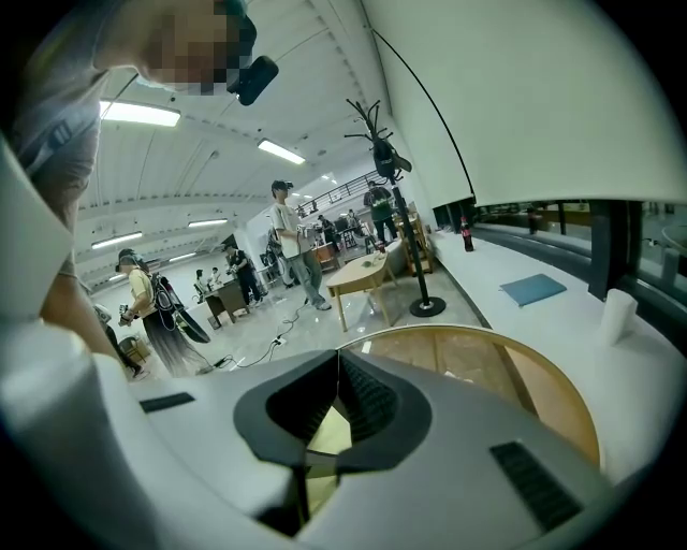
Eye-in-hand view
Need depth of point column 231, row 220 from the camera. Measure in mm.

4252 mm.

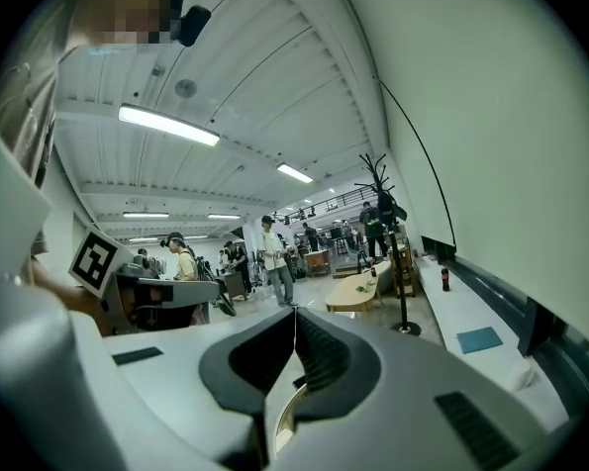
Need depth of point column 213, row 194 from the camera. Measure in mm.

3666 mm.

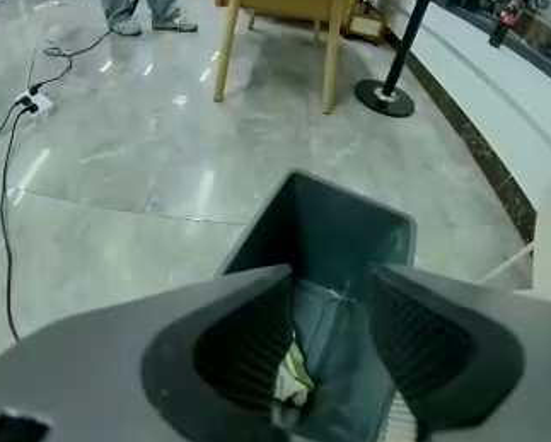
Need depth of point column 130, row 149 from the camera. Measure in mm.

704 mm.

